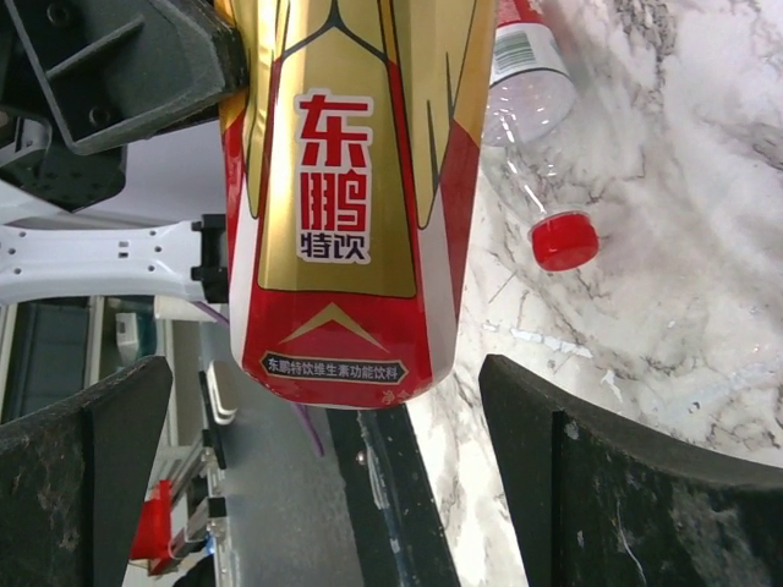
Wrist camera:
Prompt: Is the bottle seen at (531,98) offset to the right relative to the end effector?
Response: yes

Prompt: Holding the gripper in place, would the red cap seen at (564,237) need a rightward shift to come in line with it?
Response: no

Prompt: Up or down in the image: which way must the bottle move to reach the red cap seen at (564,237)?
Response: down

